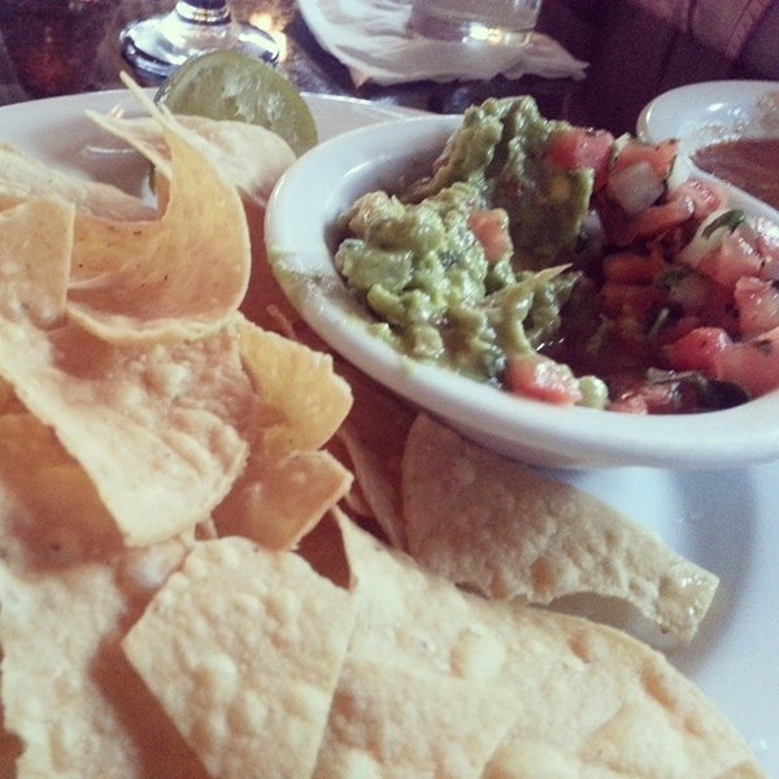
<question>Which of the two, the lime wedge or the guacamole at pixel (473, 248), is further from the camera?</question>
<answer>the lime wedge</answer>
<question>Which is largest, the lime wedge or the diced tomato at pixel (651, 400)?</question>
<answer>the lime wedge</answer>
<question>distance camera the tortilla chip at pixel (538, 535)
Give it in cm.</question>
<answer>35.9 cm</answer>
